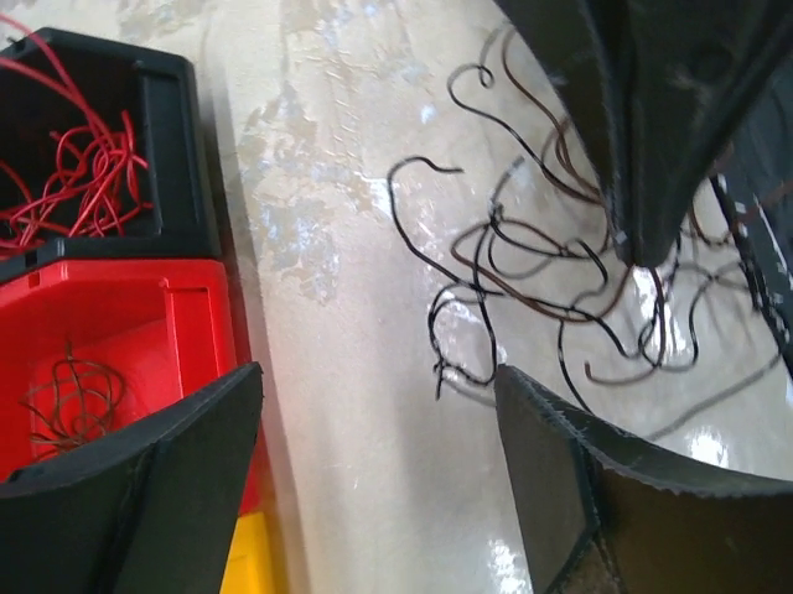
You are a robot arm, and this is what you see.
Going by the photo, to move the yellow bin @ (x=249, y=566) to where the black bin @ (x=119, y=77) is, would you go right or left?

left

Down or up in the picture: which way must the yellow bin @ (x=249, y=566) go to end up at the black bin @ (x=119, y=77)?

up

